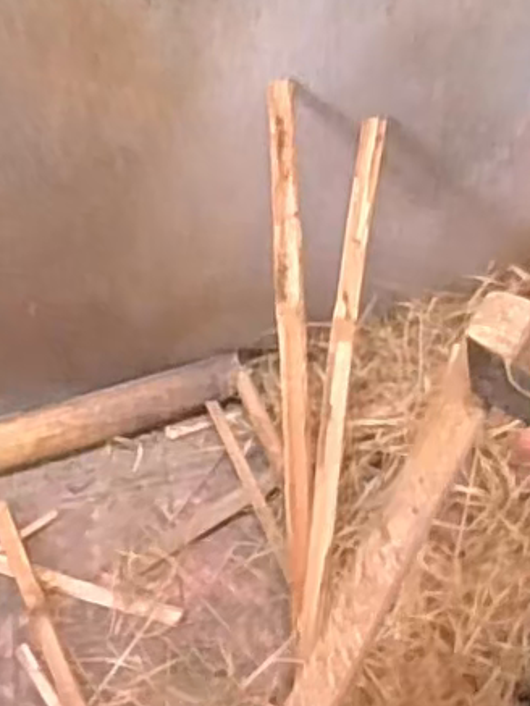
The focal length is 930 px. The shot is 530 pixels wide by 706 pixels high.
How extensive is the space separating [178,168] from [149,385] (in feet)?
0.993

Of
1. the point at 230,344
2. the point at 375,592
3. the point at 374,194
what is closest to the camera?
the point at 375,592

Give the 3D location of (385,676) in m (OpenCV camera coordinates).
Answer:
(0.122, 0.328, 0.905)

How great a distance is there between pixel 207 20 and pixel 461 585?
58.7 centimetres

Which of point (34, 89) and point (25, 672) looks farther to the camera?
point (25, 672)

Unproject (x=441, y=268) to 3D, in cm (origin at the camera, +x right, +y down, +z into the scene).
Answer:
(21.7, -10.0, 115.0)

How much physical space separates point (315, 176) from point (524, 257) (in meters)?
0.314

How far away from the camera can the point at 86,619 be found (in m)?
1.069

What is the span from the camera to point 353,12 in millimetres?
892

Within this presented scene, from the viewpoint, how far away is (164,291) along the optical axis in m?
1.148

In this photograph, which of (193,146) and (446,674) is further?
(193,146)

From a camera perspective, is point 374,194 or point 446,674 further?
point 374,194

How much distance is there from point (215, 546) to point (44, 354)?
1.079ft

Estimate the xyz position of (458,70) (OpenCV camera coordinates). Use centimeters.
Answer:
(19.2, -27.6, 95.9)

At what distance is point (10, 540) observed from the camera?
3.724 feet

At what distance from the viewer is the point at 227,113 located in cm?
95.7

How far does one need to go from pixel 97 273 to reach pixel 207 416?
0.224 meters

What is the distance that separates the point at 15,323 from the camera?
1.137 m

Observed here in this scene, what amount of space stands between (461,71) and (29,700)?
815 mm

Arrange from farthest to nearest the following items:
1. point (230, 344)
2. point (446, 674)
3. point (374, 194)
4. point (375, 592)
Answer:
point (230, 344), point (374, 194), point (446, 674), point (375, 592)

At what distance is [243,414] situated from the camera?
1190 mm

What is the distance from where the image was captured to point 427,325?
1.160m

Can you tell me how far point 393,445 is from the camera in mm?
1108
